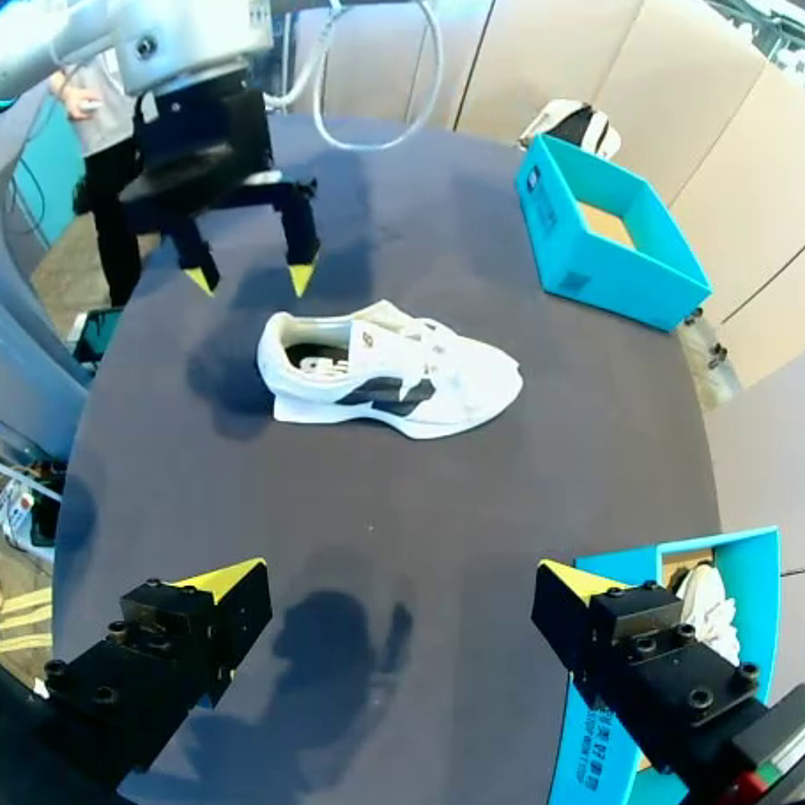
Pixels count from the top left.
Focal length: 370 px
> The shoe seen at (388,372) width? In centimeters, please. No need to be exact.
12
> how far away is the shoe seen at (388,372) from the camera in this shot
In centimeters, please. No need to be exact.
34
